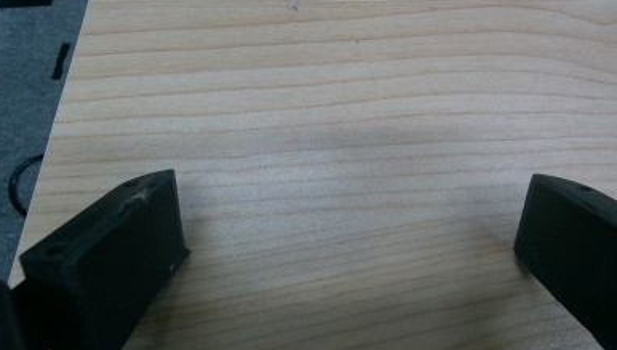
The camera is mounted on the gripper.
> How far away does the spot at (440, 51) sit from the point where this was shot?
127 mm
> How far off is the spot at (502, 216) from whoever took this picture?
102 mm
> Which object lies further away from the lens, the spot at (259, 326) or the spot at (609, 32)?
The spot at (609, 32)
